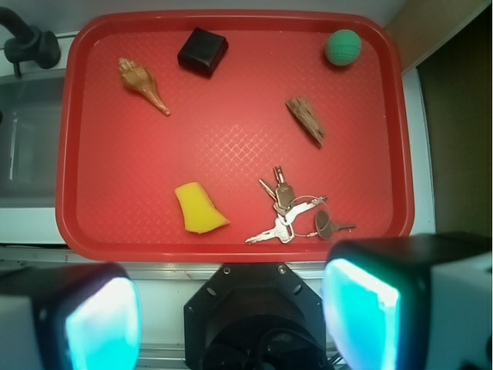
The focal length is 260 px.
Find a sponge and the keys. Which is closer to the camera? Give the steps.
Sponge: at (199, 207), depth: about 25.9 cm
Keys: at (296, 219), depth: about 28.7 cm
Depths: 25.9 < 28.7
Closer: sponge
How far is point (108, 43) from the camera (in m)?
0.307
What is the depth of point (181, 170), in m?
0.293
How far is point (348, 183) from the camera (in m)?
0.297
